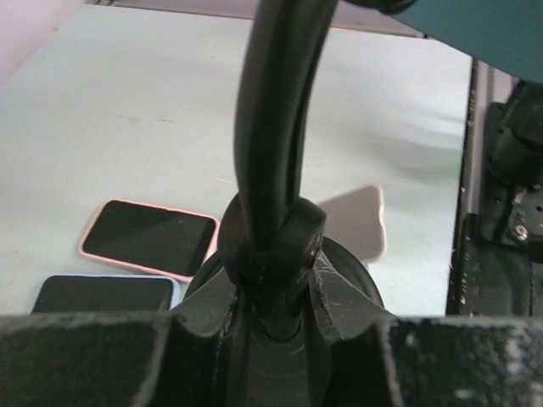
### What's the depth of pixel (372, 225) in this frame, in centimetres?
26.3 cm.

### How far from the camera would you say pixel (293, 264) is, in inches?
3.4 in.

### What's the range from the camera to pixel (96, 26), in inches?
26.4 in.

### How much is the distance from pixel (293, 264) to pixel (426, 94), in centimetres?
47.4 cm.

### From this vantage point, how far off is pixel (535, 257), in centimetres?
33.9 cm.

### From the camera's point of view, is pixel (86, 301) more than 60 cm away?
No.

